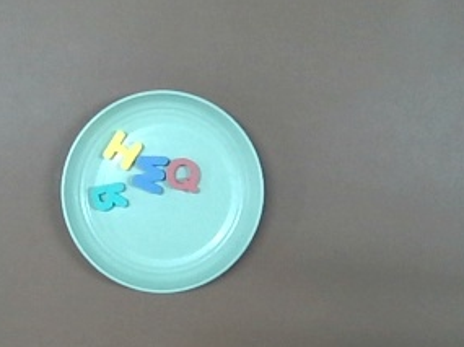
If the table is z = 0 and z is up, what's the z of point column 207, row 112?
It's 1.8 centimetres up.
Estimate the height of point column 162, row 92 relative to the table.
Its height is 2.5 centimetres.
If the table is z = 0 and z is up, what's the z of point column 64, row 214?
It's 2.6 centimetres up.
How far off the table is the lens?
The camera is at 65.0 centimetres.
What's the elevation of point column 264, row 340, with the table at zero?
It's 0.0 centimetres up.
